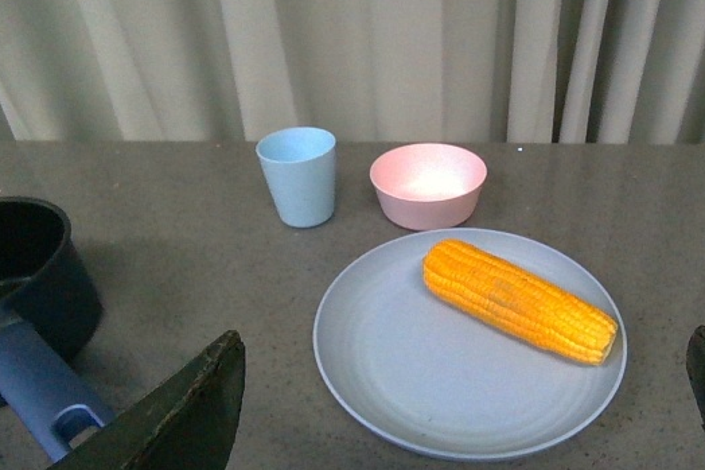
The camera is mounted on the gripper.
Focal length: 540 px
To be level with the corn, the gripper must still advance 0.244 meters.
The corn is positioned to the gripper's right.
